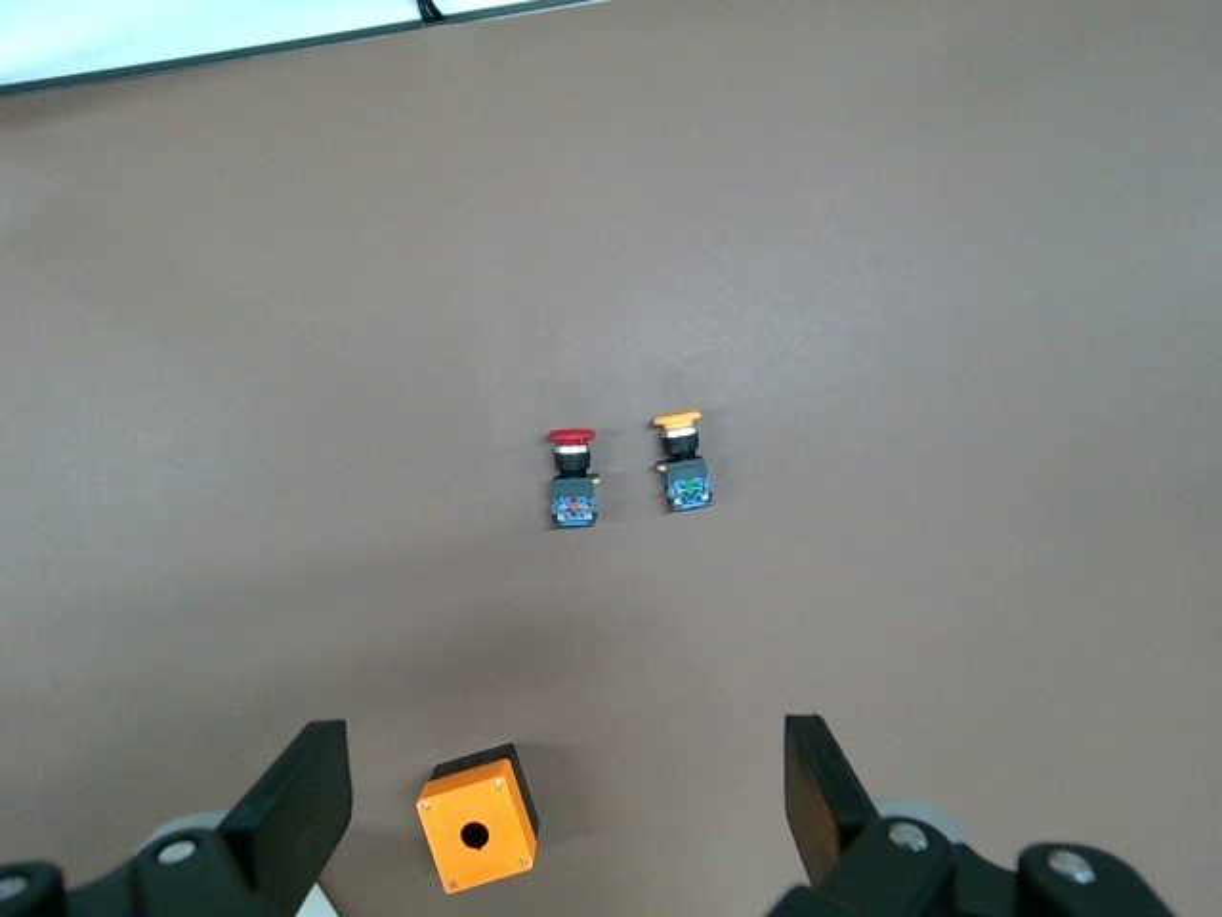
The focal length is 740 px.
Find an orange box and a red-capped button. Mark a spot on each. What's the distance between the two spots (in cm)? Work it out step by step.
Orange box: at (472, 807), depth: about 56.3 cm
Red-capped button: at (566, 438), depth: about 59.0 cm
Gap across the image: about 29.2 cm
Depth gap = 59.0 - 56.3 = 2.7 cm
Total distance = sqrt(gap across the image^2 + depth gap^2) = sqrt(29.2^2 + 2.7^2) = 29.3 cm
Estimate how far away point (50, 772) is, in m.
0.619
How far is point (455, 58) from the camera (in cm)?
60.0
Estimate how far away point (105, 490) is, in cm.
61.0
